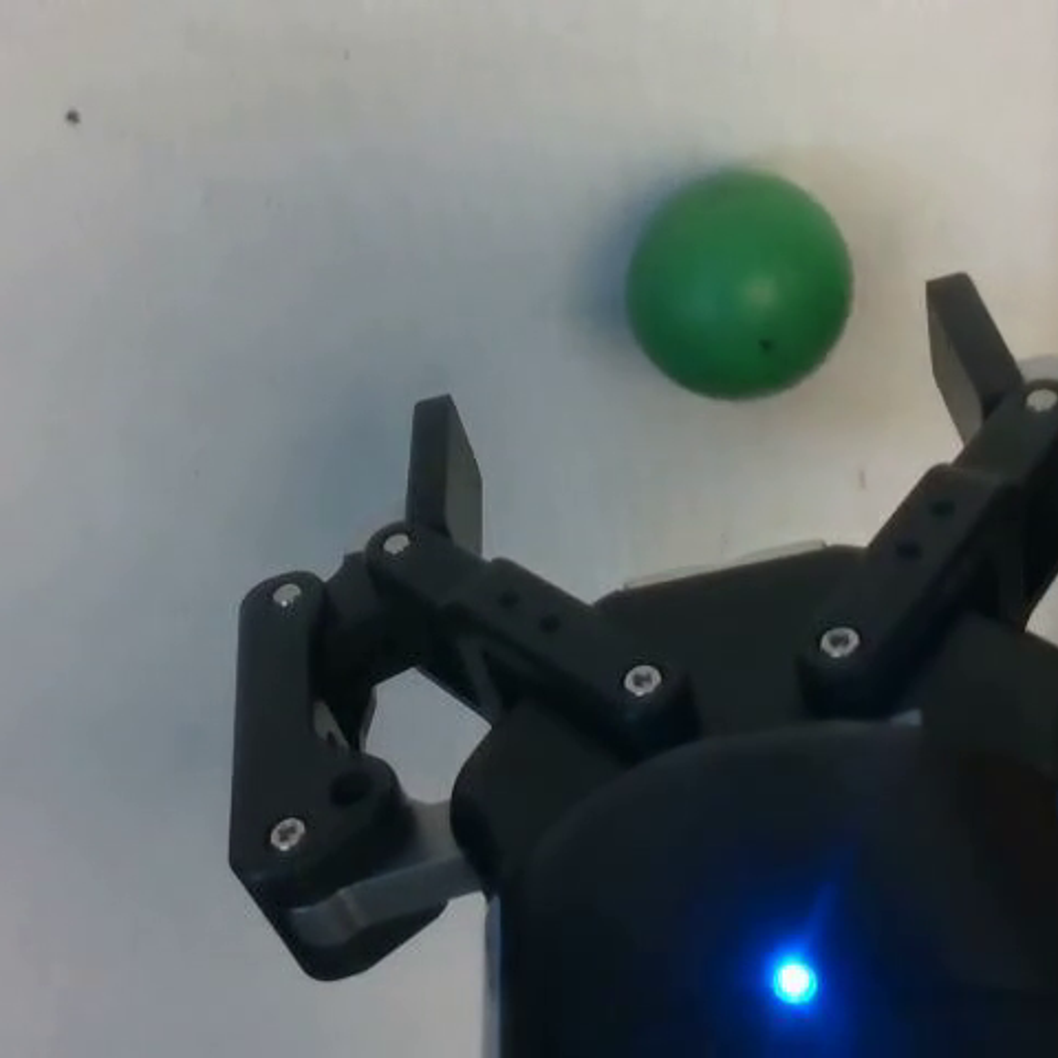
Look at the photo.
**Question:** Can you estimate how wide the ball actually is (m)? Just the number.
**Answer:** 0.043

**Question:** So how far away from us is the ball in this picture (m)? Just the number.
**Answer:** 0.245

